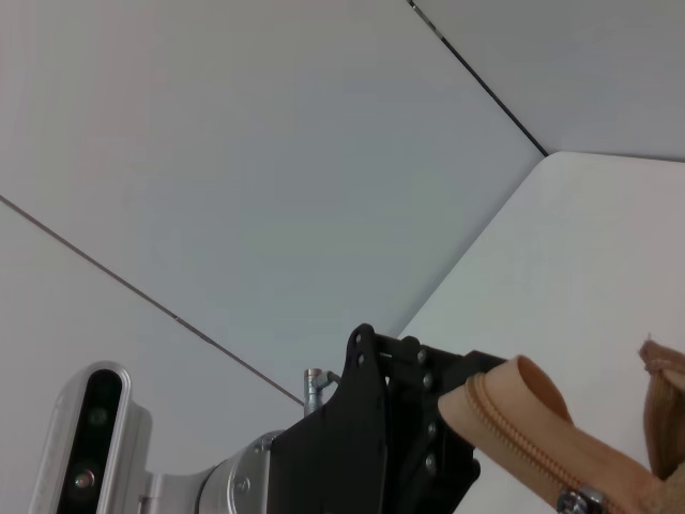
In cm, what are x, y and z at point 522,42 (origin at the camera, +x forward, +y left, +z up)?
(59.8, -15.8, 19.8)

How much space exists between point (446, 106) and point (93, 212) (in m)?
0.38

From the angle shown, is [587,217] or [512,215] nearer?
[587,217]

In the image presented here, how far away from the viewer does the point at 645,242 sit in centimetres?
54.8

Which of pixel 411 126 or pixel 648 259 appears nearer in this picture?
pixel 648 259

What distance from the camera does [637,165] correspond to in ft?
2.03

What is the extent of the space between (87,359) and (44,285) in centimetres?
8.3

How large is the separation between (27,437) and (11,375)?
6.7 centimetres

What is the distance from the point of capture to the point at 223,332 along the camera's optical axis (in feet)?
2.22

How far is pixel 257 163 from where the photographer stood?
0.65m

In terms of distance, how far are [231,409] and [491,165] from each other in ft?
1.30

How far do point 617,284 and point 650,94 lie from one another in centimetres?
15.7

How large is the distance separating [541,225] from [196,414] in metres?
0.41

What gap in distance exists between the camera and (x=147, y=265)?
0.64m

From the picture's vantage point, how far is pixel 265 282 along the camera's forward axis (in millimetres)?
682

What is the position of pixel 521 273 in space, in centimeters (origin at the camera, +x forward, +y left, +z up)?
(64.9, -17.2, -1.5)

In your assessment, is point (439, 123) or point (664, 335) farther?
point (439, 123)

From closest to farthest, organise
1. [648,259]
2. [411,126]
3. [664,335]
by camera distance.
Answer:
[664,335]
[648,259]
[411,126]

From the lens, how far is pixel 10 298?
60.3cm

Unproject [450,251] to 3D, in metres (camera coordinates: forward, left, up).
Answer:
(0.750, -0.116, 0.009)

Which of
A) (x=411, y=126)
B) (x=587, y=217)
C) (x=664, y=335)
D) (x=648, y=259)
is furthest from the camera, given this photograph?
(x=411, y=126)

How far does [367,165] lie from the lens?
2.276 ft

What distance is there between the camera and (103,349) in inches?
25.23
